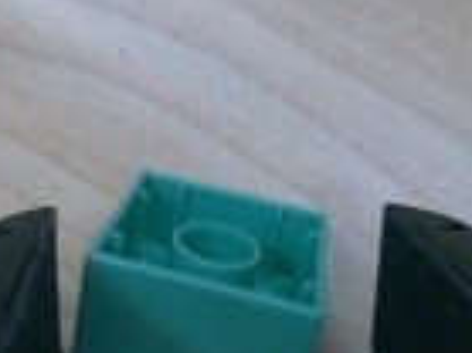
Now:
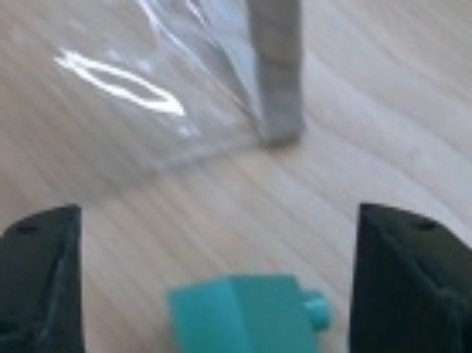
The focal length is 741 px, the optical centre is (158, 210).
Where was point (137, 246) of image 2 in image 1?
out of view
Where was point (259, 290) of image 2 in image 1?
out of view
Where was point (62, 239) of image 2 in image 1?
on the gripper
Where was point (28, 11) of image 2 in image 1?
out of view
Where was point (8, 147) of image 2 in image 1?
out of view
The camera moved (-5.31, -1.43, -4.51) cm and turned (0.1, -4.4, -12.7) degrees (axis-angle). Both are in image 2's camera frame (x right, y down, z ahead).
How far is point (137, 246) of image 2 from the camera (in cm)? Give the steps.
In image 1: out of view, so can't triangulate
Depth ~ 17.9 cm
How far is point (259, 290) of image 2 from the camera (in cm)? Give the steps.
In image 1: out of view, so can't triangulate
Depth ~ 14.5 cm
